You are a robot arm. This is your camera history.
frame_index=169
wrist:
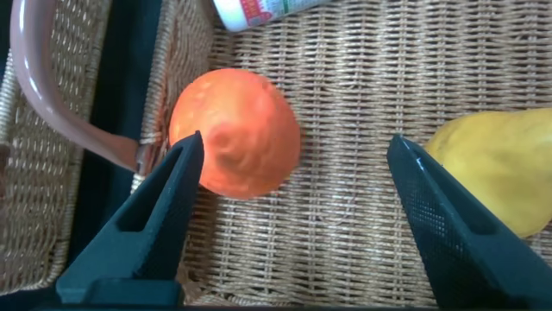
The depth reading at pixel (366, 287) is 0.19 m.
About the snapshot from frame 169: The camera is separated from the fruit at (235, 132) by 0.14 m.
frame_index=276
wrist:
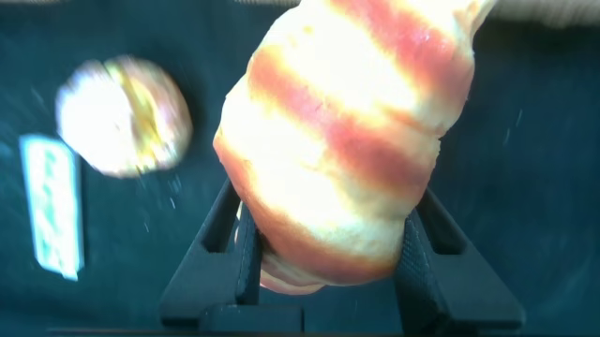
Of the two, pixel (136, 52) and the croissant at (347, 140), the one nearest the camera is the croissant at (347, 140).
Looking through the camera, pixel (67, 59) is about 0.22 m away.
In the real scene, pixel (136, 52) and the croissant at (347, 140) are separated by 0.21 m, point to point.
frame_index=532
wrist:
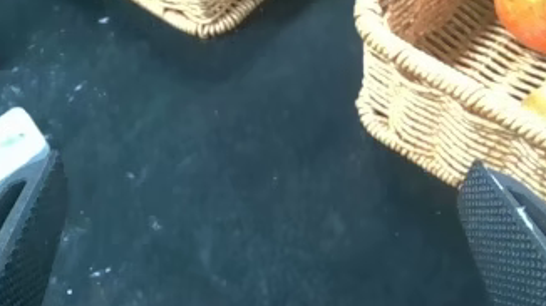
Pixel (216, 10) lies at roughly 0.33 m from the camera.
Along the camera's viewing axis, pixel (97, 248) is 0.27 m out.
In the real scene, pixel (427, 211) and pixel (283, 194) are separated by 0.07 m, point to point.
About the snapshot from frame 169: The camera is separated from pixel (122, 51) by 0.24 m.
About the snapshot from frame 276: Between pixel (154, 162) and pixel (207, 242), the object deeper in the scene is pixel (154, 162).
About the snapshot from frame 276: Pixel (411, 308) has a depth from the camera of 0.08 m.
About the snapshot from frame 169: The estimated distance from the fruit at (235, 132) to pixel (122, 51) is 0.17 m.
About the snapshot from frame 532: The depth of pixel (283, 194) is 0.27 m.
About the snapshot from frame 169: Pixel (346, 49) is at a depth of 0.21 m.
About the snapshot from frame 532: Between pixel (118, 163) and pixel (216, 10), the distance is 0.11 m.
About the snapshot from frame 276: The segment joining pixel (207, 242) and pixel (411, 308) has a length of 0.05 m.
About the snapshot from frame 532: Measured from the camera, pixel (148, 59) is 0.33 m away.
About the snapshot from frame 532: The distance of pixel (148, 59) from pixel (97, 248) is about 0.12 m.
